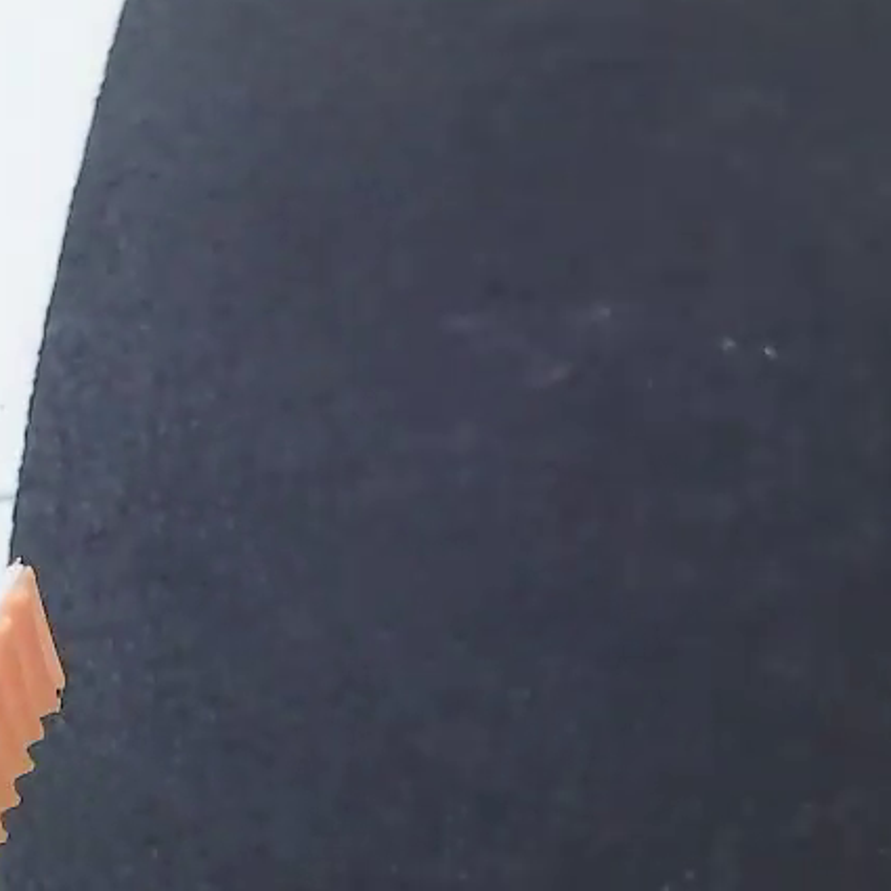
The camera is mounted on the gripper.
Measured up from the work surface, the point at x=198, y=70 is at 0 mm.
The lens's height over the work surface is 384 mm.
